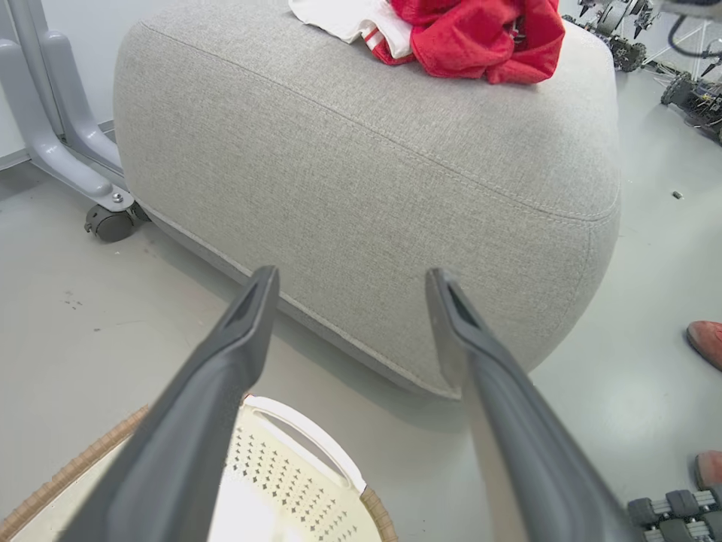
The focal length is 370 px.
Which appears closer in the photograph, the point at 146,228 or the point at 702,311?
the point at 146,228

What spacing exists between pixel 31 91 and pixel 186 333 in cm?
42.1

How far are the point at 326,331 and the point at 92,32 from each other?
593 mm

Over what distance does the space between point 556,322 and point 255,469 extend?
30.9cm

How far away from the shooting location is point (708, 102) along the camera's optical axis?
1984 mm

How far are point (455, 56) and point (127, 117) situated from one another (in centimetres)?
34.8

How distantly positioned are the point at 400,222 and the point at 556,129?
16.5 centimetres

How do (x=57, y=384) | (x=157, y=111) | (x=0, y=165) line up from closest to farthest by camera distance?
1. (x=157, y=111)
2. (x=57, y=384)
3. (x=0, y=165)

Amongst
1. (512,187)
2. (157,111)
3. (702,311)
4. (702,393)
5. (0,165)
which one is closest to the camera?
(512,187)

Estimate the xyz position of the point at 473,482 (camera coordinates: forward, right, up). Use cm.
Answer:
(45.6, 13.6, -25.5)

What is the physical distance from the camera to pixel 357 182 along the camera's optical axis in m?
0.300

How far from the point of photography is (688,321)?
784mm

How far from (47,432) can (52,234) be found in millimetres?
308

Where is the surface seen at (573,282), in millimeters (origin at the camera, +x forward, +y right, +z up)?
(298, 167, -9)

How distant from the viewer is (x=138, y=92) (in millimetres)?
363

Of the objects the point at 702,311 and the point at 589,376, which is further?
the point at 702,311

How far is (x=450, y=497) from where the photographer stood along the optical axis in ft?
1.437

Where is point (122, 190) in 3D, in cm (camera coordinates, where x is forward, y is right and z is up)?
(53.8, -36.5, 12.4)

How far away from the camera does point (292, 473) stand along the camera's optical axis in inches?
12.85

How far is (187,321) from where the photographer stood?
49.5 centimetres

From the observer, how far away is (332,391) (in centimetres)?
48.6

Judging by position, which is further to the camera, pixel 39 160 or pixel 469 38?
pixel 39 160

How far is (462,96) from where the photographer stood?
32.1 centimetres
